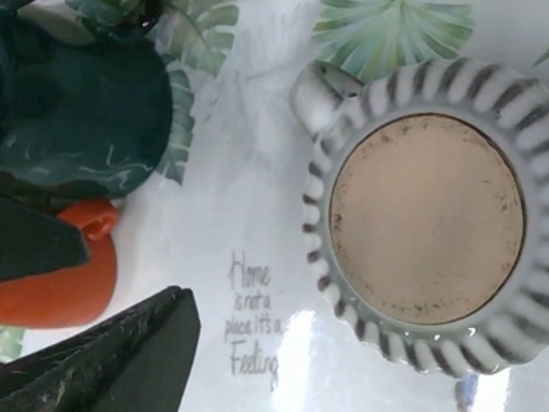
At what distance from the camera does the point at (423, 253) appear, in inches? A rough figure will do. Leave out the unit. 7
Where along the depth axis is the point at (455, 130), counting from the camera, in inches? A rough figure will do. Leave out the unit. 7
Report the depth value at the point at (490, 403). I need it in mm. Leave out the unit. 240
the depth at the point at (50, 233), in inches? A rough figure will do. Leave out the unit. 9
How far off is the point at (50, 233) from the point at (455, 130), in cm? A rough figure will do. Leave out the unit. 14
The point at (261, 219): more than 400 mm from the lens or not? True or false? False
